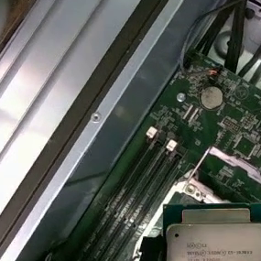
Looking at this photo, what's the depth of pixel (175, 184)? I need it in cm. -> Looks like 32.0 centimeters.
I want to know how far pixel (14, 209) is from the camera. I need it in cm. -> It's roughly 19.0 centimeters from the lens.
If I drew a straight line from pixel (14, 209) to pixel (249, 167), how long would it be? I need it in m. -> Around 0.195 meters, point to point.
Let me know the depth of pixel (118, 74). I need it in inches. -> 7.2 inches from the camera.
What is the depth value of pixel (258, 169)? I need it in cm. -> Roughly 30.8 centimeters.
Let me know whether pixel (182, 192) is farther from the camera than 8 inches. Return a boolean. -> True
